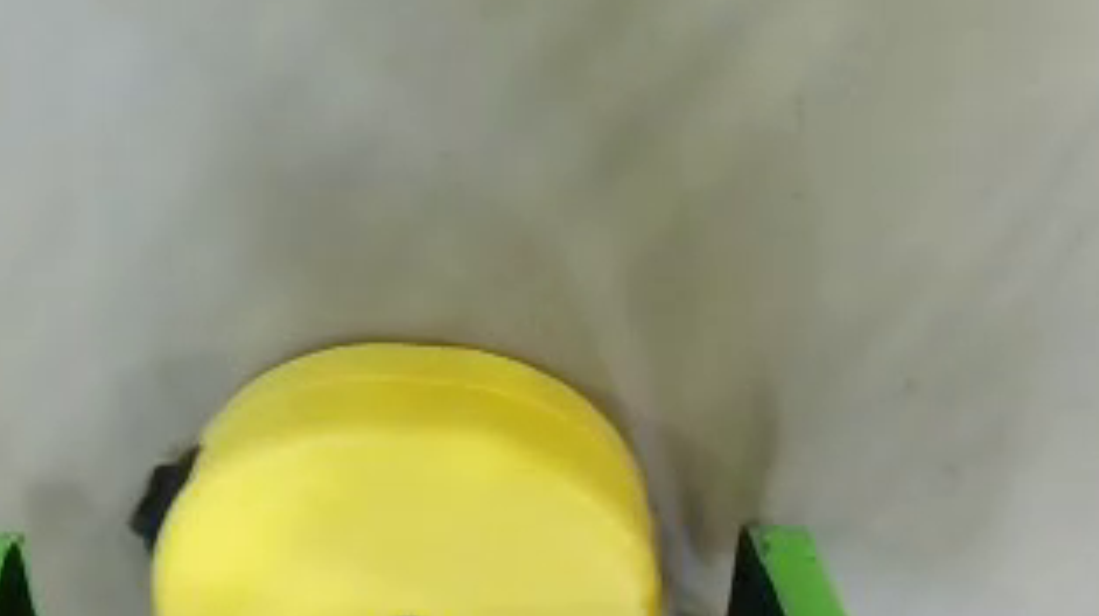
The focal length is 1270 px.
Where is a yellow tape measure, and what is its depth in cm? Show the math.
Position in the image: (411, 572)
Edge pixels: (152, 572), (659, 572)
Apparent size = 659 - 152 = 507 px
Actual size ≈ 5.5 cm
Depth = focal length * actual size / apparent size = 1270 * 5.5 / 507 = 13.8 cm
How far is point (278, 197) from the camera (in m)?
0.139
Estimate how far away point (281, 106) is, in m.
0.135
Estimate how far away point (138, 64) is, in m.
0.135
